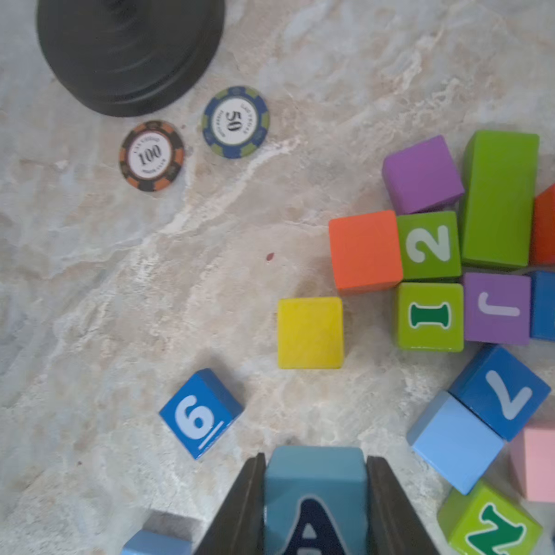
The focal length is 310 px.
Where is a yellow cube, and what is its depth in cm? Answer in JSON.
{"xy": [309, 318], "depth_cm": 14.1}
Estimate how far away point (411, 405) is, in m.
0.159
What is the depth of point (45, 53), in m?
0.192
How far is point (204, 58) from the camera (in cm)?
18.9
